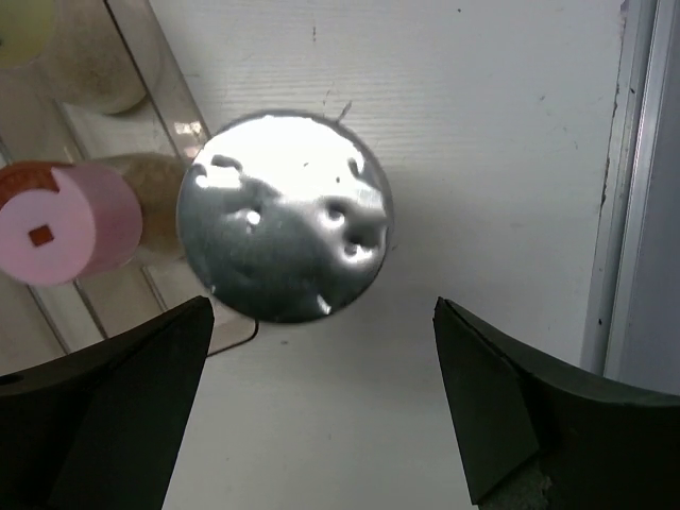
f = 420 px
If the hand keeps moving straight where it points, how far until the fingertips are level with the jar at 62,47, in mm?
about 99 mm

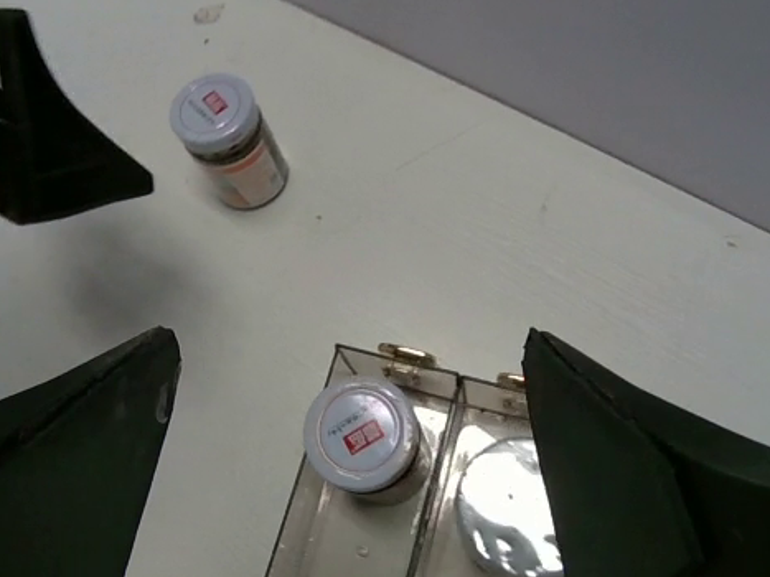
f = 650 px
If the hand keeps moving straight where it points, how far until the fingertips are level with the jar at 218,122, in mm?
about 282 mm

